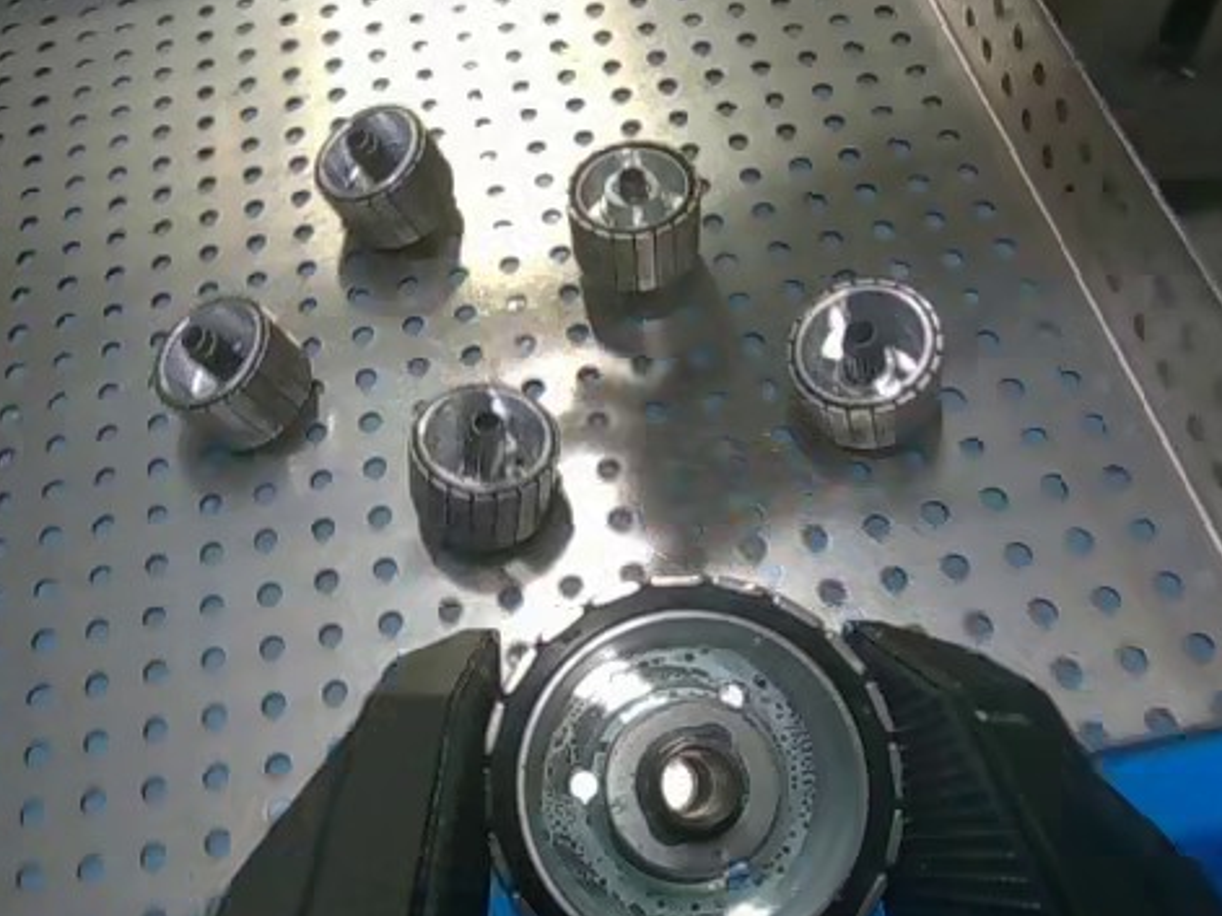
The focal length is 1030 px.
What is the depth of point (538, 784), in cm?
9.1
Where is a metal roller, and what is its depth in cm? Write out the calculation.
Location: (634, 190)
Edge pixels: (634, 144), (634, 291)
Span in pixels = 291 - 144 = 147 px
Actual span ~ 4.0 cm
Distance from the camera = focal length * actual span / span in pixels = 1030 * 4.0 / 147 = 28.0 cm
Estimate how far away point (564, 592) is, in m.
0.253
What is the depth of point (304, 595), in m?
0.262
